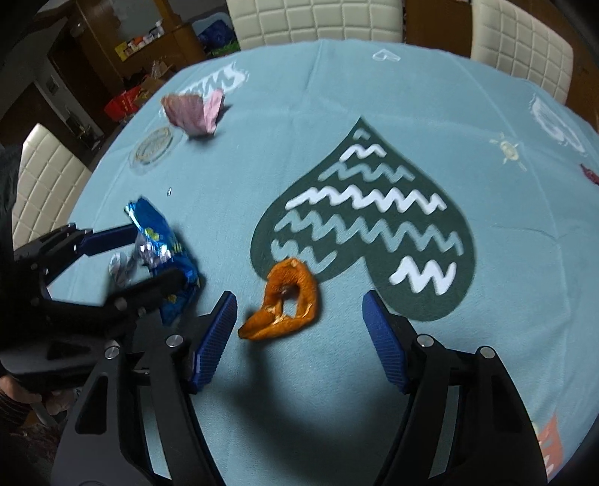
Tell me if the orange peel would slide into a 3 inches opening without touching the sides.
Yep.
Compute the depth of the orange peel in camera coordinates. Round it.
5 inches.
